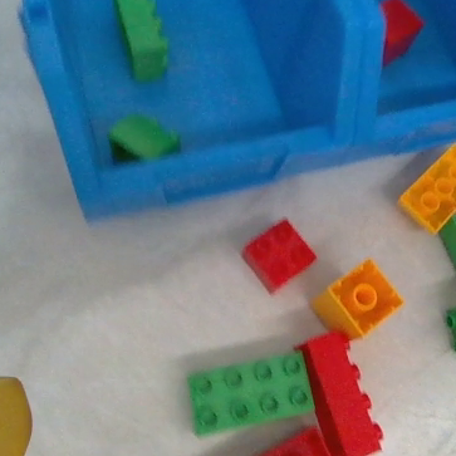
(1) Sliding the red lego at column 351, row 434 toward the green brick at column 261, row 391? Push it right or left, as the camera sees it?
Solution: Left.
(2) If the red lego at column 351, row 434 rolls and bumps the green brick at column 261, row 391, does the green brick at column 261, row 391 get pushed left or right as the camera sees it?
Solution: Left.
